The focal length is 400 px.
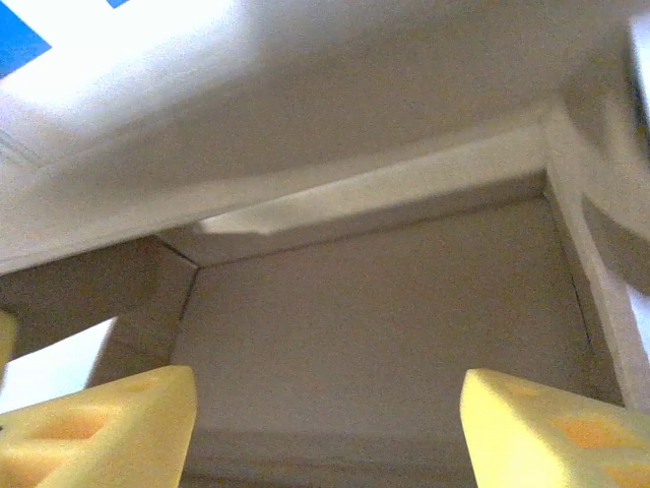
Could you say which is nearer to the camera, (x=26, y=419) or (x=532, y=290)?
(x=26, y=419)

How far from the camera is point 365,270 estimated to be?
262 mm

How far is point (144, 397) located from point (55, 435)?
0.015m

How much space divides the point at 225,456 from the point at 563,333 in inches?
7.77

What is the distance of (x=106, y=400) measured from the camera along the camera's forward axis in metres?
0.073

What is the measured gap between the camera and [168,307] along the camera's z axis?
315mm

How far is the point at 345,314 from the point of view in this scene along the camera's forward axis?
0.250m

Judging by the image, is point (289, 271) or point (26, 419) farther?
point (289, 271)

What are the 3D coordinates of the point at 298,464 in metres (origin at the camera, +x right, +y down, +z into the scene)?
(-0.013, 0.119, 0.214)

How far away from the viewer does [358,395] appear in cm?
21.9

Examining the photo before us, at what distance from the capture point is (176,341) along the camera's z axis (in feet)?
1.009

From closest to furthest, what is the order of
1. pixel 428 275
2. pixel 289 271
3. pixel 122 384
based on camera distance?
pixel 122 384, pixel 428 275, pixel 289 271

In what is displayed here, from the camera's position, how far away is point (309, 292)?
273 millimetres

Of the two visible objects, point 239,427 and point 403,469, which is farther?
point 239,427

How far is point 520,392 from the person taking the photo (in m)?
0.077

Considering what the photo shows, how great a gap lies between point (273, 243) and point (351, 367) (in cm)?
11.4

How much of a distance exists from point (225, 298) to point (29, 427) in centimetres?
24.5

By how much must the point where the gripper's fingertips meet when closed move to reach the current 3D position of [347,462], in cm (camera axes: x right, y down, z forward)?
(1.1, 7.8, 10.9)

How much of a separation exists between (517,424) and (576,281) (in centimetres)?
15.7

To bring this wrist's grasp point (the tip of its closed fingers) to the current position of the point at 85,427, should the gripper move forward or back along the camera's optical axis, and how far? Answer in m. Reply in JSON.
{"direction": "back", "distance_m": 0.022}

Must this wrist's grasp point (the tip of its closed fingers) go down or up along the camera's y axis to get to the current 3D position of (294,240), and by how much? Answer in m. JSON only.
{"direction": "up", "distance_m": 0.036}

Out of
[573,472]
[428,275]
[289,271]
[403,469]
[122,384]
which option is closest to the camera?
[573,472]

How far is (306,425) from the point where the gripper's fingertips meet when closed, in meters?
0.147

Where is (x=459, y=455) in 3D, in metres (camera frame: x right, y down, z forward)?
(0.063, 0.097, 0.182)

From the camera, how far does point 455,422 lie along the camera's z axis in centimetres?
19.0

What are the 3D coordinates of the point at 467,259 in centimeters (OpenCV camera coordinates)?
(8.4, 0.9, 23.2)

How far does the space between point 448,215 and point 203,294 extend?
0.198m
